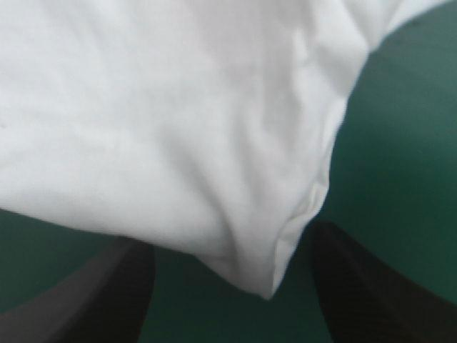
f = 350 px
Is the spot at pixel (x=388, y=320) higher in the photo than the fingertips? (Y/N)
N

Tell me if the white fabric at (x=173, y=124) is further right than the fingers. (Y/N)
N

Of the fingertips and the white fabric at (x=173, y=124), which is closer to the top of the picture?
the white fabric at (x=173, y=124)

